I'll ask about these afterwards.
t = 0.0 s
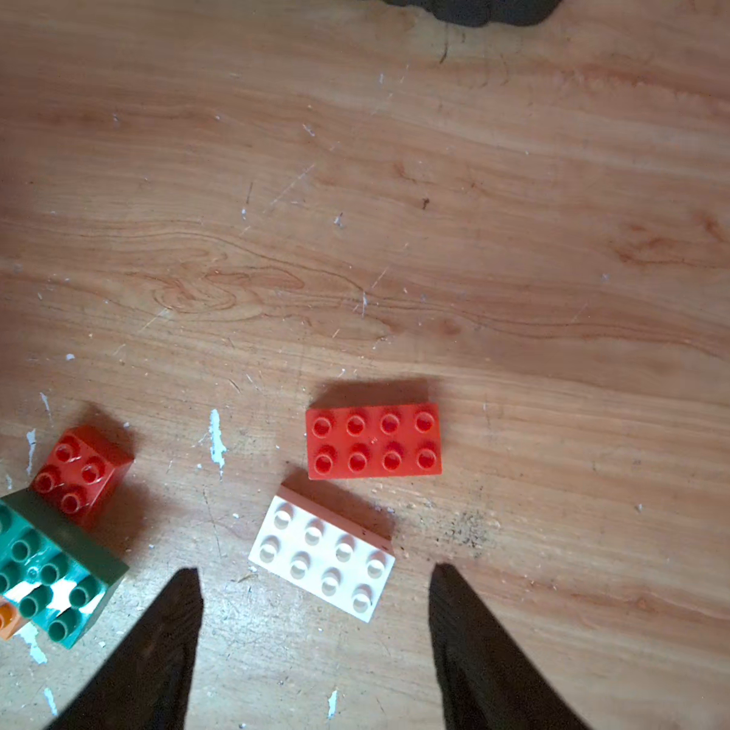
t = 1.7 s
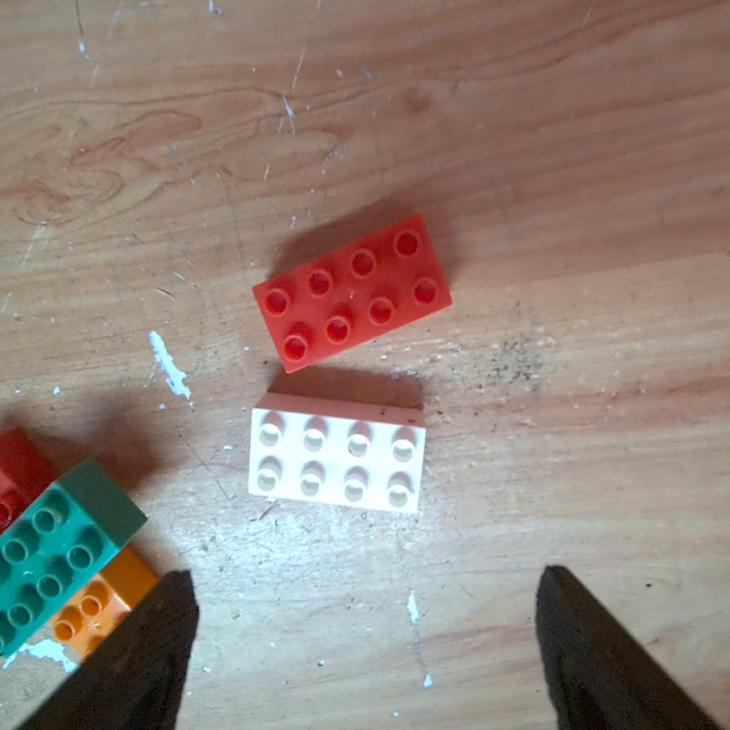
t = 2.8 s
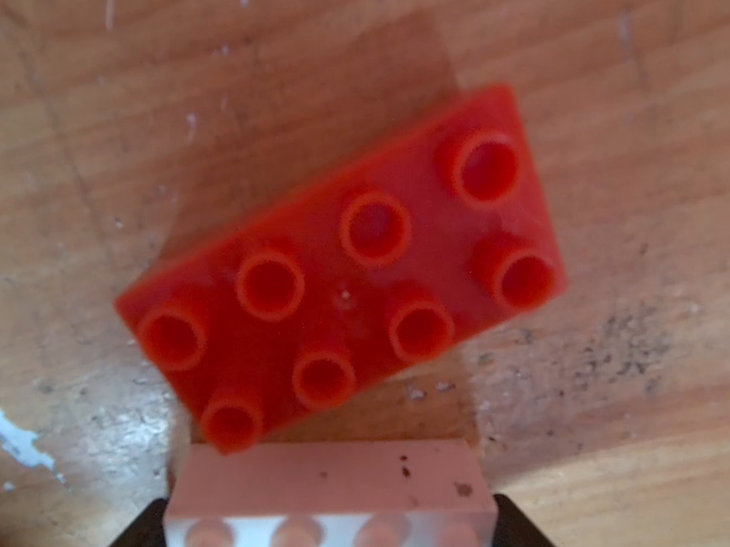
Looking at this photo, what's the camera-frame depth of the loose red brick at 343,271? Roughly 60 mm from the viewpoint.
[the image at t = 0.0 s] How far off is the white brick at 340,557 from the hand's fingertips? Distance is 105 mm.
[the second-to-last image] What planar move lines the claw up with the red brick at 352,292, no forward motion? Move 7 mm to the left and 26 mm up to align with the red brick at 352,292.
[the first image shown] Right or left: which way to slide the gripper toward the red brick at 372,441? Should be right.
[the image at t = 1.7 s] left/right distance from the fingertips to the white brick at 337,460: 13 mm to the left, roughly.
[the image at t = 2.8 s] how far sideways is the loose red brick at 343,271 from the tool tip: Roughly 1 mm to the right.
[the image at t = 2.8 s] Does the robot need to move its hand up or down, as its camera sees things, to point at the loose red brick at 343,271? The answer is up.
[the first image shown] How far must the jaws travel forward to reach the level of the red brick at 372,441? About 97 mm, forward only.
